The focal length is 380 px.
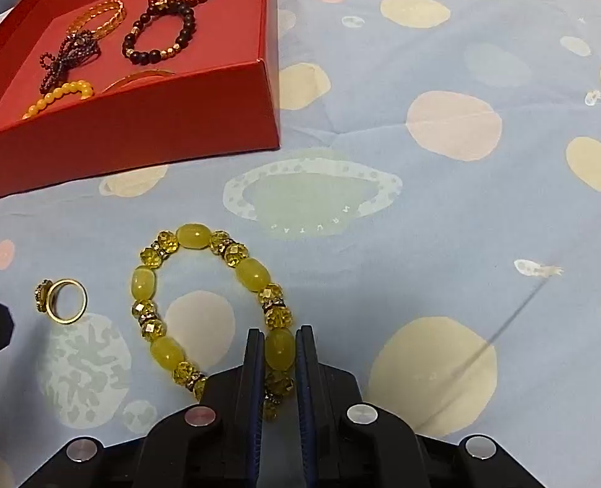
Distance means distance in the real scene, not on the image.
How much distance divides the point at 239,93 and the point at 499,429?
154mm

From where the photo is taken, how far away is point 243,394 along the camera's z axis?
85 mm

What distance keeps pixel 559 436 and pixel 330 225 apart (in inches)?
4.79

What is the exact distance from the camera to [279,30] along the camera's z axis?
0.212 meters

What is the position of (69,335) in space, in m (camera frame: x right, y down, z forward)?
(-0.099, 0.039, 0.141)

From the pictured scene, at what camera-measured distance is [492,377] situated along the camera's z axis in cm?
11.6

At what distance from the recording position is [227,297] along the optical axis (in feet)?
0.465

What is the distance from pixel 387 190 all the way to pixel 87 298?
13.6cm

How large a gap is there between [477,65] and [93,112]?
0.646 ft

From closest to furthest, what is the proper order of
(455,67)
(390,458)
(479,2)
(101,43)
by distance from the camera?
(390,458)
(455,67)
(479,2)
(101,43)

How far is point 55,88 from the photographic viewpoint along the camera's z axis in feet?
0.714

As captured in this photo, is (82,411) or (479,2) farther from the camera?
(479,2)

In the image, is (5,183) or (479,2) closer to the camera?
(5,183)

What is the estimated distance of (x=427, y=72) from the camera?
0.183 meters

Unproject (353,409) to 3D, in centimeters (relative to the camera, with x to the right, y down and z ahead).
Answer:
(1.2, 3.6, 7.8)

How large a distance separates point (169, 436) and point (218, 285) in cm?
8.1

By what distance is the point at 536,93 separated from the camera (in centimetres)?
17.1

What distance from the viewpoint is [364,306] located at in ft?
0.442

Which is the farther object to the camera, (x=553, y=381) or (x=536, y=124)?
(x=536, y=124)

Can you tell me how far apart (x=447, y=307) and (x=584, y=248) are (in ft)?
0.237

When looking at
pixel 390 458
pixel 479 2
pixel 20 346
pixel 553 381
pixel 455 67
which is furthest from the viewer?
pixel 479 2

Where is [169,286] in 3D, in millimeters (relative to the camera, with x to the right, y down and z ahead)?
(-52, 17, 146)

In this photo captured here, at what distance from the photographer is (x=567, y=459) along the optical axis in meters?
0.098
